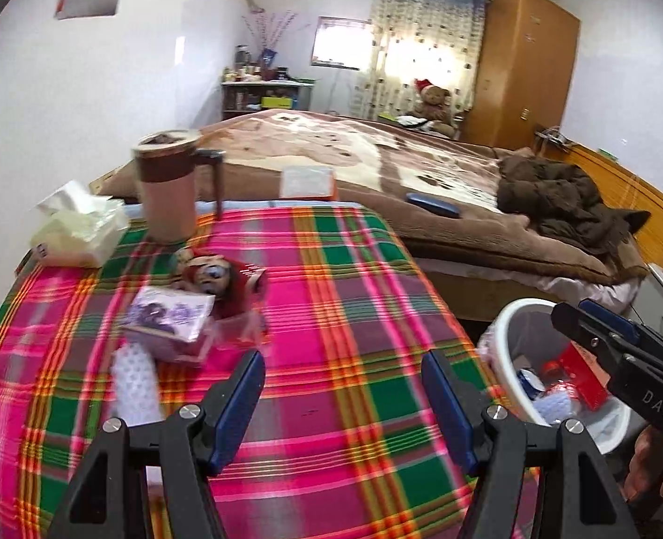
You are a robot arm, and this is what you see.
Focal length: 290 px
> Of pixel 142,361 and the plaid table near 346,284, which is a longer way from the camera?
plaid table near 346,284
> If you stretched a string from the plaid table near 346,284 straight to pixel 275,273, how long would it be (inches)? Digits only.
3.1
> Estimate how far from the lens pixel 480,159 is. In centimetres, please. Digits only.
141.6
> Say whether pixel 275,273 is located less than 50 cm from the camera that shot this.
yes
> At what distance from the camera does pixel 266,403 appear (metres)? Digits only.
0.192
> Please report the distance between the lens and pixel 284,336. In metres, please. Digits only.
0.245
